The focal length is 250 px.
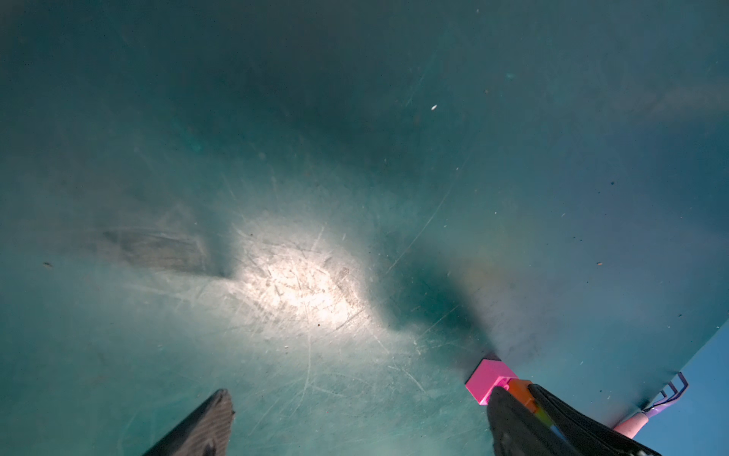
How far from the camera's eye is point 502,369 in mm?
233

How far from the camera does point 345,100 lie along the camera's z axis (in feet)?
0.350

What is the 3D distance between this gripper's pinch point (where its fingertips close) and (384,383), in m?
0.116

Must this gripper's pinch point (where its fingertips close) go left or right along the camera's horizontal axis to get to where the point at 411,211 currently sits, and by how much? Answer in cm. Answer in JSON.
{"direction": "right", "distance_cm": 2.7}

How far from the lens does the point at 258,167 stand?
0.106 m

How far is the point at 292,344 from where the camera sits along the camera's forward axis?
15.1 centimetres

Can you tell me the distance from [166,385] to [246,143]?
0.414 ft

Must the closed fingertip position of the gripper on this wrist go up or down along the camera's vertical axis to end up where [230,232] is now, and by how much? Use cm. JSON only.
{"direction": "up", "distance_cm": 5.3}

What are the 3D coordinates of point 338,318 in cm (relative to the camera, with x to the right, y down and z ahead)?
(-1.3, 4.5, 15.4)

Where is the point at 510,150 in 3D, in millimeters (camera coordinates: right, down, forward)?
(86, -47, 146)

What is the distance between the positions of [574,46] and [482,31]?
60mm

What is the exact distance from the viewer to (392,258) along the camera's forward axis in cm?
14.9

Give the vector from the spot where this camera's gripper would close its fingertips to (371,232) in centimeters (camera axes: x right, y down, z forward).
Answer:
(0.6, -5.3, 4.2)

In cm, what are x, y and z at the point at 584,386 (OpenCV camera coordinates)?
(31.5, 19.4, 35.7)

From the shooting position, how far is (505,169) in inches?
5.92

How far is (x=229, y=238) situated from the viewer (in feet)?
0.374

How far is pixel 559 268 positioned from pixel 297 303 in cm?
21.3

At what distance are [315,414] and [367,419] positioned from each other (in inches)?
1.97

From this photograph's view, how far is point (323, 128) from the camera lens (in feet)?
0.356

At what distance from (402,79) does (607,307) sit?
0.327 metres

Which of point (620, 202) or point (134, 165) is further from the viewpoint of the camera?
point (620, 202)

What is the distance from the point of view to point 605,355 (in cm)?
33.2

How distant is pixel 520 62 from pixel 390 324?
155 millimetres

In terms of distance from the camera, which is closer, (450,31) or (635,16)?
(450,31)

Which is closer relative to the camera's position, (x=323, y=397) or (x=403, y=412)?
(x=323, y=397)

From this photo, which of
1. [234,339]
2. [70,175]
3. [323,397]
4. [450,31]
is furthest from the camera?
[323,397]

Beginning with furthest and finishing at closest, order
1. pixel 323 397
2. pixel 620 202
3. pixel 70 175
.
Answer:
pixel 620 202
pixel 323 397
pixel 70 175
